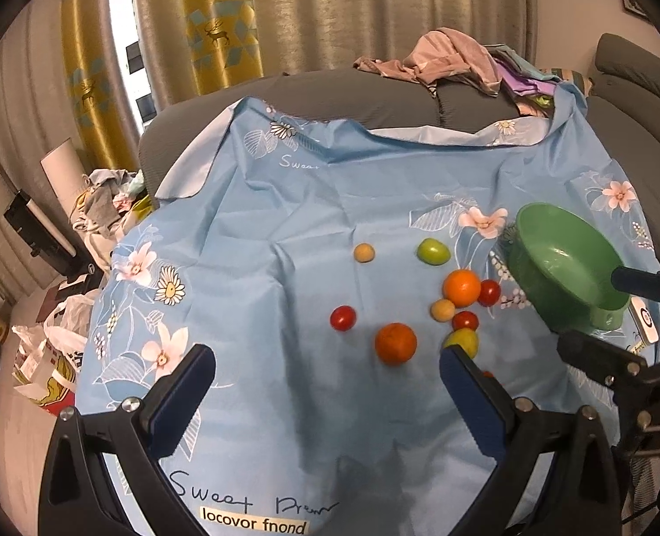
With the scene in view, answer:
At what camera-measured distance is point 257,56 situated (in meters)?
0.739

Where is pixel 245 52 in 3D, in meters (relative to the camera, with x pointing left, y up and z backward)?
(0.303, 0.772, -0.697)

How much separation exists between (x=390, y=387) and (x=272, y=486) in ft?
0.477

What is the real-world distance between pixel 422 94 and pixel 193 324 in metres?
0.684

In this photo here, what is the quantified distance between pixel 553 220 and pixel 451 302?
0.245 metres

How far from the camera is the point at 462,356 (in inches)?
3.60

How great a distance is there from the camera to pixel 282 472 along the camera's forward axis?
183 mm

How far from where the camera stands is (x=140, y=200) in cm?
55.1

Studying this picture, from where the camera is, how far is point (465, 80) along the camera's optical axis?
519 millimetres

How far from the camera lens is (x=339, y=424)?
0.704 feet

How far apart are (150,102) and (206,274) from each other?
92.0 cm

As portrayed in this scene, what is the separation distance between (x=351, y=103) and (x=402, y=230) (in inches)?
14.19

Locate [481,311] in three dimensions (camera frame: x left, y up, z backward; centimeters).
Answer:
(-18.0, -5.1, -28.2)

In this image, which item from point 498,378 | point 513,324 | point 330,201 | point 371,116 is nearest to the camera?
point 498,378

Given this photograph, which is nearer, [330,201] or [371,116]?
[330,201]

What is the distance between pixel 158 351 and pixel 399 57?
1.159 metres

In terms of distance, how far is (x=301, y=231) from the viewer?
1.191 ft

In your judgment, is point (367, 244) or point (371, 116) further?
point (371, 116)

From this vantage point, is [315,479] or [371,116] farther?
[371,116]

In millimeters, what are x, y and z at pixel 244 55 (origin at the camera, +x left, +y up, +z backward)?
(306, 759, -705)

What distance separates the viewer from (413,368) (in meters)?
0.248

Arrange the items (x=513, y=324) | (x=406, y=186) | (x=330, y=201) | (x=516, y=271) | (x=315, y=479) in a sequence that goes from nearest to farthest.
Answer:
(x=315, y=479) → (x=513, y=324) → (x=516, y=271) → (x=330, y=201) → (x=406, y=186)

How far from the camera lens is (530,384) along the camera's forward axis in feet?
0.623
